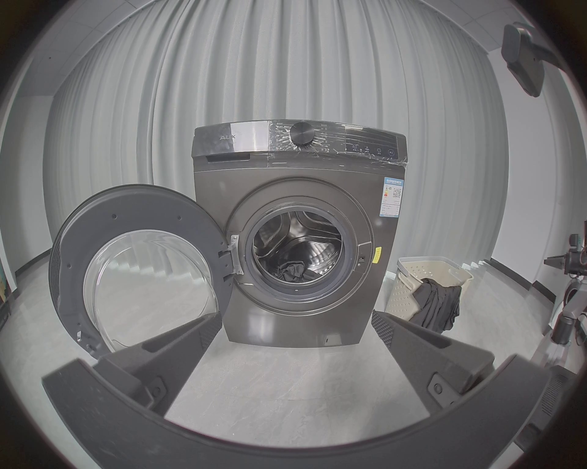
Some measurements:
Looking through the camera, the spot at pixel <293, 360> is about 22.3 in away.
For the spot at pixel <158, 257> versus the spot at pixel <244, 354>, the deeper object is the spot at pixel <244, 354>.
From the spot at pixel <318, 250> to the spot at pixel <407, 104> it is 43.9 in.
